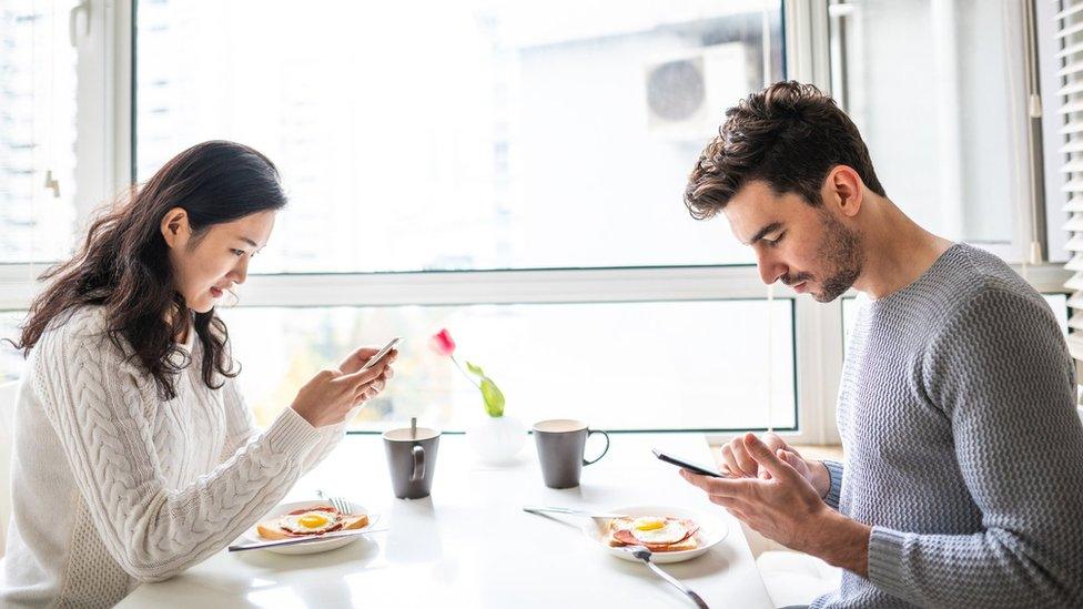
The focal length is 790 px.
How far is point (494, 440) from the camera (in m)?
1.616
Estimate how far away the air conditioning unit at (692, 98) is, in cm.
216.8
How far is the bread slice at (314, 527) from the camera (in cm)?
118.8
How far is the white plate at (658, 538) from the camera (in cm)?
117.3
